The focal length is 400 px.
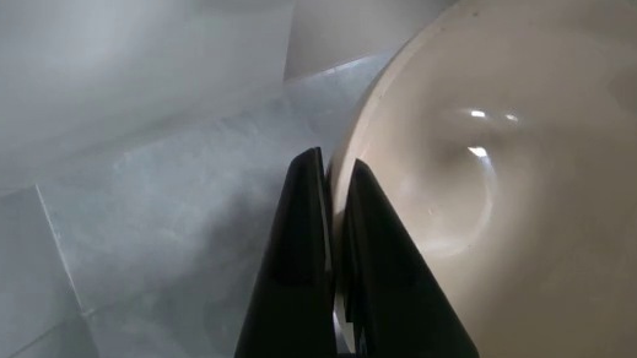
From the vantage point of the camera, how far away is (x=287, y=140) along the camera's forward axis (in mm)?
724

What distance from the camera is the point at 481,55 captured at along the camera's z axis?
0.481ft

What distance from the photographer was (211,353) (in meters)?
0.704

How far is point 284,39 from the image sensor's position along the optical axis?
379 mm

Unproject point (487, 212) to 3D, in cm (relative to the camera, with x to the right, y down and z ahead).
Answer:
(7.5, 1.5, 18.1)

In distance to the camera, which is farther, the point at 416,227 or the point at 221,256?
the point at 221,256

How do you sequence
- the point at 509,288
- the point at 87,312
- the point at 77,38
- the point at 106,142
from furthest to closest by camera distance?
1. the point at 87,312
2. the point at 106,142
3. the point at 77,38
4. the point at 509,288

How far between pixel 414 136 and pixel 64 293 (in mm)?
688

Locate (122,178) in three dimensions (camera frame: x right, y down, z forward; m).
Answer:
(-0.342, -0.001, 0.680)

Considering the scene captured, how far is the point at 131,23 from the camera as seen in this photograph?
9.52 inches

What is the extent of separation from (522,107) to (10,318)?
63.6 cm

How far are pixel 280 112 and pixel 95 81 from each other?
17.09 inches

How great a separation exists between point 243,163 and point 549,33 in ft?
2.010

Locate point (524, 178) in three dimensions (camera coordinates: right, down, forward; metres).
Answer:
(0.089, 0.000, 0.177)

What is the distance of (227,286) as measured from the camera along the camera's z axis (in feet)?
2.319

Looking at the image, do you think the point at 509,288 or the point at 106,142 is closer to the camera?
the point at 509,288

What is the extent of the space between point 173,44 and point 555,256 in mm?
275

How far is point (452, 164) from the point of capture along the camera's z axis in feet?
0.581

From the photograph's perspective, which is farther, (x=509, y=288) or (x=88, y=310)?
(x=88, y=310)

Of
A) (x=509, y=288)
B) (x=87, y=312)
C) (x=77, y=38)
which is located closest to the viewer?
(x=509, y=288)

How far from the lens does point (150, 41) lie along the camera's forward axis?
27.3cm

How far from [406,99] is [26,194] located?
27.40 inches

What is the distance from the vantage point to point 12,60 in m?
0.229
